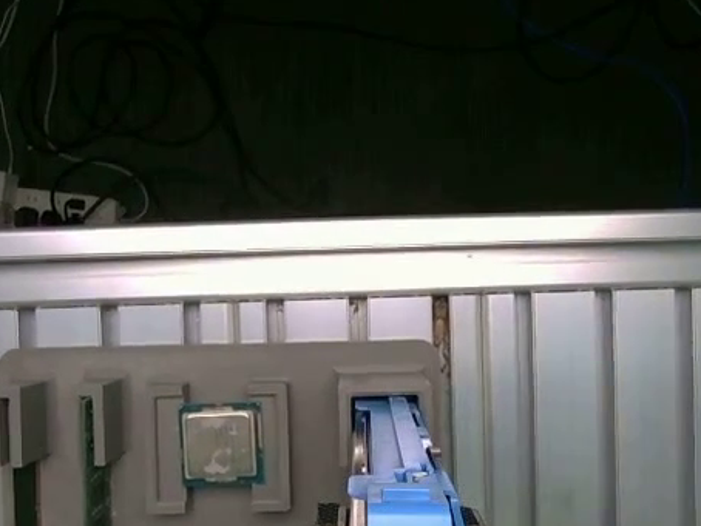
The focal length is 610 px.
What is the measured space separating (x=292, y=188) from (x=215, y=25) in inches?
13.07

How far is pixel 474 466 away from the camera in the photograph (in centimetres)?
29.1

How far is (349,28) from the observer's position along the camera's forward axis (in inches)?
44.84

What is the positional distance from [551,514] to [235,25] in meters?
1.066

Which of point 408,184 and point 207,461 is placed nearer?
point 207,461

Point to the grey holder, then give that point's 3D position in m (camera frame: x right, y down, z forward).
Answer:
(292, 370), at (-0.027, 0.051, 0.285)

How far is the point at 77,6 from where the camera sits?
3.794ft

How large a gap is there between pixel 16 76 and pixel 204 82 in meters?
0.351

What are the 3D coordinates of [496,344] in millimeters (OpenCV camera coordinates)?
(71, 40, 294)

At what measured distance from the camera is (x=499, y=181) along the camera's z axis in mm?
1130

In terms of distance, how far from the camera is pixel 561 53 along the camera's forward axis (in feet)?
3.732

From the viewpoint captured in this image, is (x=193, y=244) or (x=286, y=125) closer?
(x=193, y=244)

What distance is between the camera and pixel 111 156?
114.1 centimetres

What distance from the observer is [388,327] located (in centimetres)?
29.4

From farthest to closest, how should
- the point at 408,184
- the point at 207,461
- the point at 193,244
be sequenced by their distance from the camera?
the point at 408,184, the point at 193,244, the point at 207,461

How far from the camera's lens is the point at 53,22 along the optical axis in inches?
45.56

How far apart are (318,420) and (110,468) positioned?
10.0 cm

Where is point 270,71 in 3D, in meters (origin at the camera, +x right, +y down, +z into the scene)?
(-0.145, -0.349, 1.139)

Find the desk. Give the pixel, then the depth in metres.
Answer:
[646, 428], 0.291 metres
